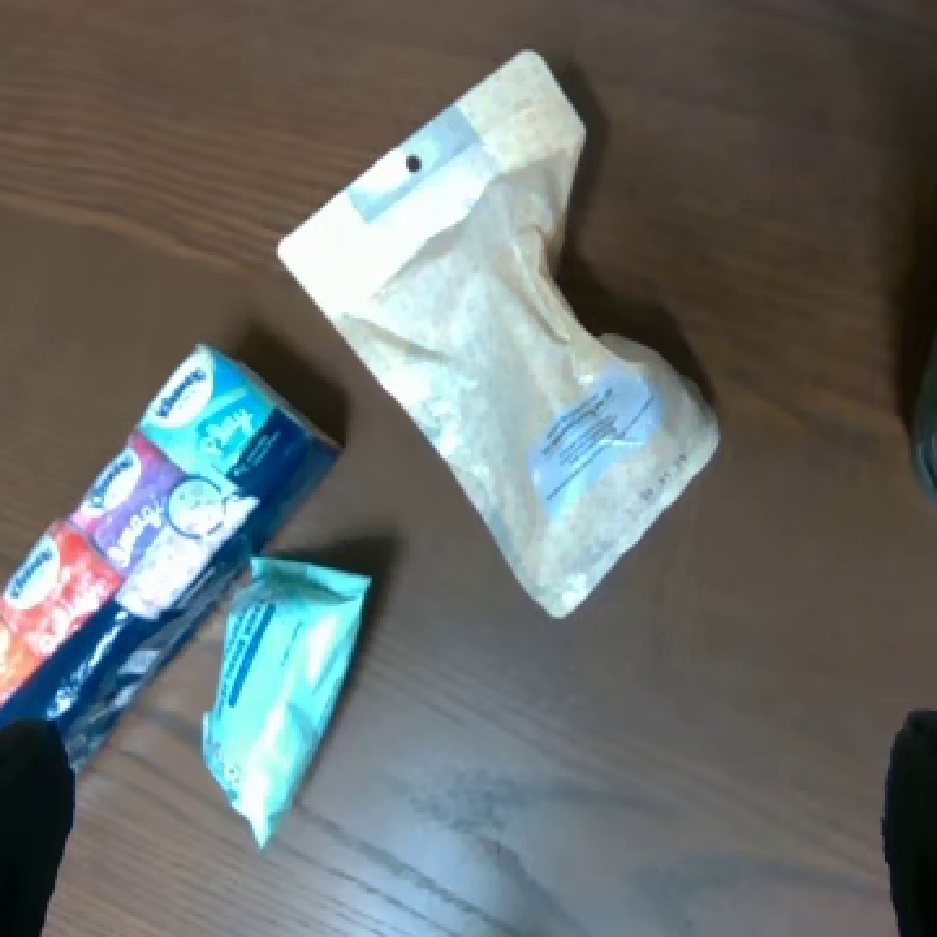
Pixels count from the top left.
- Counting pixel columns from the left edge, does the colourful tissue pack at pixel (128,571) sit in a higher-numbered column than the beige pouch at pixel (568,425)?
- No
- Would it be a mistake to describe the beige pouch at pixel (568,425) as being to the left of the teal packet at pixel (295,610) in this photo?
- Yes
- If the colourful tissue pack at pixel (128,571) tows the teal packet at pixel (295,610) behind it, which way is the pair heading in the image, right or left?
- Left
